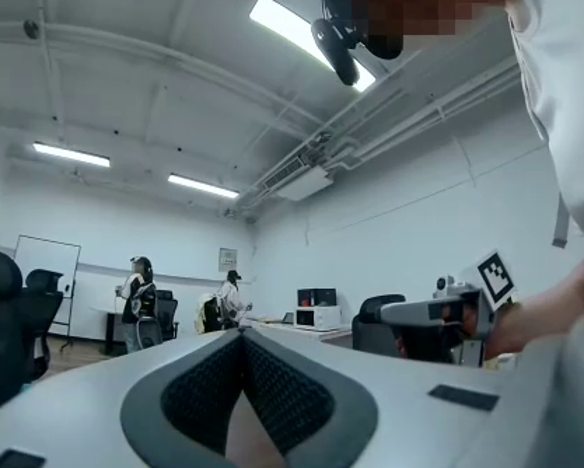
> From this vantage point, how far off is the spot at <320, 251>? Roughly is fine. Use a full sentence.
The range from the camera to the spot at <320, 251> is 373 cm.
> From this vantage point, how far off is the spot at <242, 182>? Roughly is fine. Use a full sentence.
The range from the camera to the spot at <242, 182> is 420 cm.
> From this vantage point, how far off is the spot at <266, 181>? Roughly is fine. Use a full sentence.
The range from the camera to the spot at <266, 181> is 360 cm.
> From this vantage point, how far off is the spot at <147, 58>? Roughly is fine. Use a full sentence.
The range from the camera to the spot at <147, 58> is 160 cm.
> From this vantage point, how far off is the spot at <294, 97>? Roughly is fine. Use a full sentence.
The range from the camera to the spot at <294, 97> is 263 cm.
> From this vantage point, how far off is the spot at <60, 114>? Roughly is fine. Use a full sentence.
The range from the camera to the spot at <60, 114> is 165 cm.
